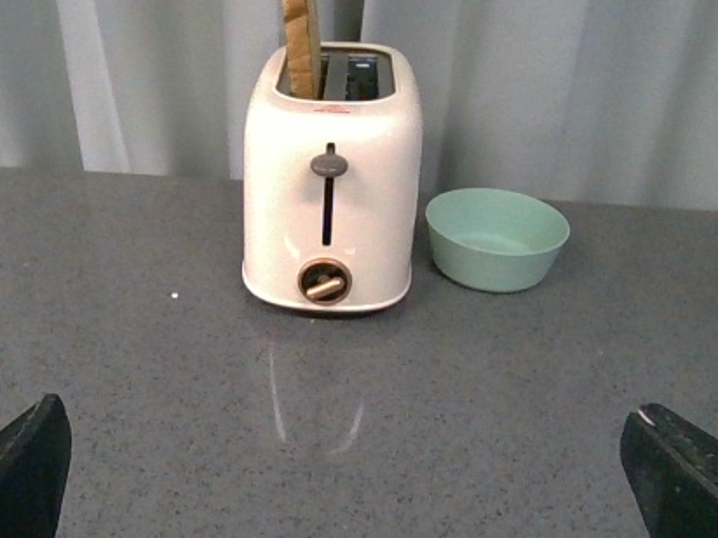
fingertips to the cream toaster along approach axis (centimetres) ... 34.8
